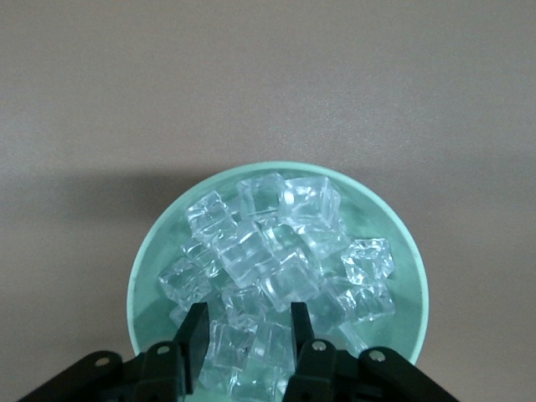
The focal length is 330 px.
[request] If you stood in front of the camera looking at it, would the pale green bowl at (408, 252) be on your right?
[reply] no
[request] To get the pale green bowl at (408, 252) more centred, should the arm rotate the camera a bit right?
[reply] yes
